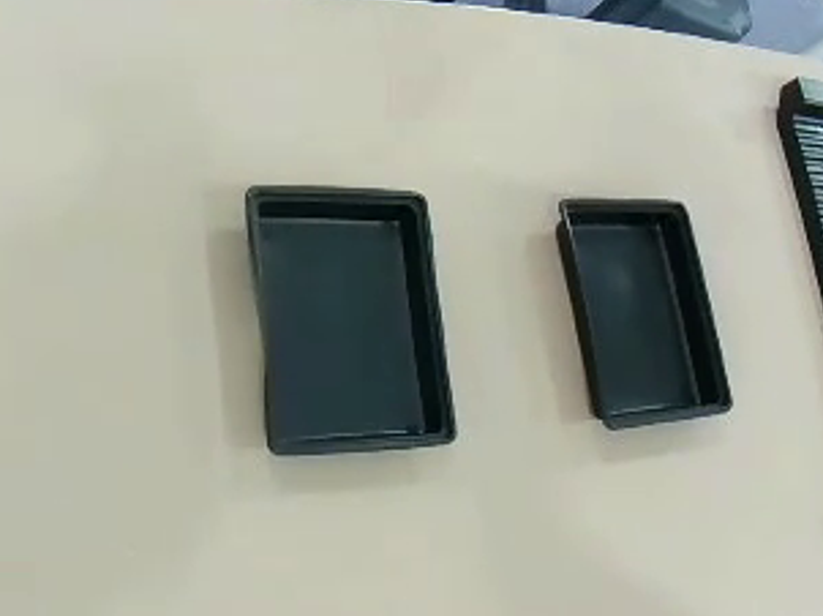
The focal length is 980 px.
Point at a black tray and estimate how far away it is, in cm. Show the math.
Position in the image: (355, 377)
Opposite edges: (261, 324), (438, 308)
Apparent span = √((438 − 261)² + (324 − 308)²) = 178 px
Real span ≈ 12.9 cm
Distance = focal length × real span ÷ apparent span = 980 × 12.9 ÷ 178 = 71.0 cm
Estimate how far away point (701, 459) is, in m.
0.809
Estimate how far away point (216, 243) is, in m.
0.681
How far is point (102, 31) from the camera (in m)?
0.674
